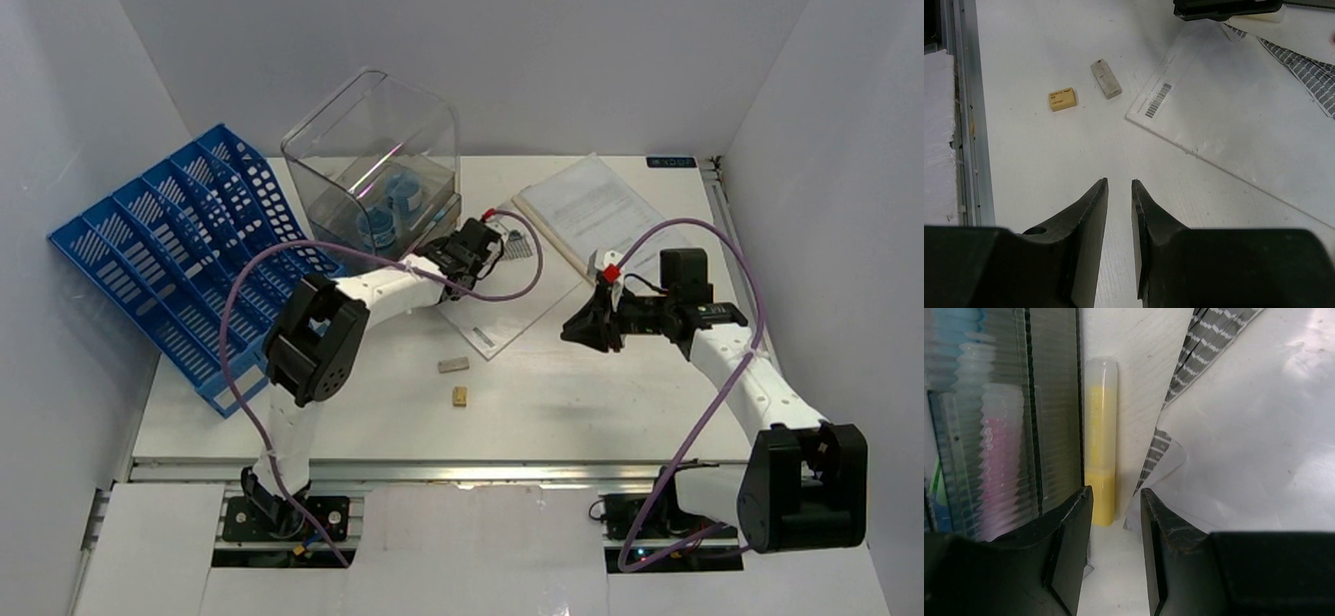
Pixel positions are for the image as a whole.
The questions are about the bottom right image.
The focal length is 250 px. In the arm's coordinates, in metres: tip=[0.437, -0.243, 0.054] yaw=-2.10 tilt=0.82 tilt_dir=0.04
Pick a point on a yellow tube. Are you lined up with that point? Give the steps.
Yellow tube: at (1100, 436)
Going straight down, the gripper lands at: (1139, 479)
Error right in the image ≈ -0.017 m
Error up in the image ≈ 0.032 m
Image right, in the arm's axes = (cos(yaw), sin(yaw)) = (cos(-2.10), sin(-2.10)) = (-0.505, -0.863)
Image up, in the arm's axes = (-sin(yaw), cos(yaw)) = (0.863, -0.505)
Move = error right × image right + error up × image up = -0.017 × (-0.505, -0.863) + 0.032 × (0.863, -0.505) = (0.036, -0.001) m
New position = tip + move = (0.437, -0.243) + (0.036, -0.001) = (0.473, -0.244) m
Length of the move = √(0.036² + (-0.001)²) = 0.036 m
Lined up (within 0.02 m)? 0.036 ≥ 0.02, so no
